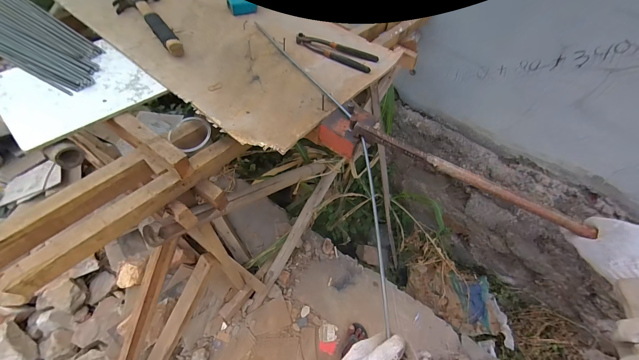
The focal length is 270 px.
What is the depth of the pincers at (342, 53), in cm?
71.8
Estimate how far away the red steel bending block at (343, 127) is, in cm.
59.8
